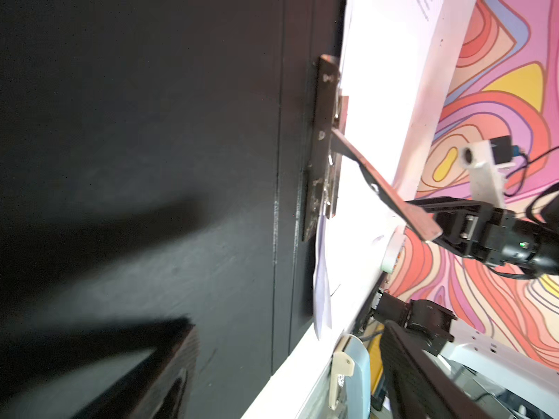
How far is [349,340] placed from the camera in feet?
1.25

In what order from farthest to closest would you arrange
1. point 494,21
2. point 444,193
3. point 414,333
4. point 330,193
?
point 444,193 → point 494,21 → point 414,333 → point 330,193

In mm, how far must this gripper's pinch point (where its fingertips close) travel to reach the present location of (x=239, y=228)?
46

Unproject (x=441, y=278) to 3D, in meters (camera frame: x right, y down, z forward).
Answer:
(0.508, 0.203, 0.726)

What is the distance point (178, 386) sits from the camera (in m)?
0.08

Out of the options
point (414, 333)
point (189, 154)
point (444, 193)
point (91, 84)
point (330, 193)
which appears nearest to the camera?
point (91, 84)

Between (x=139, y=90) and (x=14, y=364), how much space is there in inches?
2.56

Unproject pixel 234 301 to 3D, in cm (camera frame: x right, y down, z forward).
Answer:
(-2.1, 4.1, 11.4)

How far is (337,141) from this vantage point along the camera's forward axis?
0.12 meters

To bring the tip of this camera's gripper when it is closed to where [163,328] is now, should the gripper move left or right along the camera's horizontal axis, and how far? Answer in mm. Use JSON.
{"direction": "left", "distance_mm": 42}

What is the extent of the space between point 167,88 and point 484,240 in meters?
0.36

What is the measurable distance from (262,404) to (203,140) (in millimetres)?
203

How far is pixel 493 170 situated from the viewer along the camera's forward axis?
11.20 inches

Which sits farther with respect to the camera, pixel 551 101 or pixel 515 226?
pixel 551 101

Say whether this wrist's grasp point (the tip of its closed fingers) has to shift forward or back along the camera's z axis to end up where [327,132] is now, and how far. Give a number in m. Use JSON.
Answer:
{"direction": "forward", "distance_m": 0.026}

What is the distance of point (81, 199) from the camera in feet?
0.18

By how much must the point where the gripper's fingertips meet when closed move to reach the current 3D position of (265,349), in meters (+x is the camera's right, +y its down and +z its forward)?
(-0.011, 0.038, 0.064)

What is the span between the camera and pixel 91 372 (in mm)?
69

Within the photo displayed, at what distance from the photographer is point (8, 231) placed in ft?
0.15

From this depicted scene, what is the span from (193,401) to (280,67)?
0.14m

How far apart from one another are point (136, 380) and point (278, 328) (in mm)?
112

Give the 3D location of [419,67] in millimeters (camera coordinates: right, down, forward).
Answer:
(158, -149, 258)

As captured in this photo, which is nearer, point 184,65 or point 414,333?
point 184,65

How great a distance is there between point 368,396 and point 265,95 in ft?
1.56

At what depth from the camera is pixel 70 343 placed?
2.45 inches

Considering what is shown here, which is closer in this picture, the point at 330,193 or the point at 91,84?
the point at 91,84

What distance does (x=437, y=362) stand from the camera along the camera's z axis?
63.7 cm
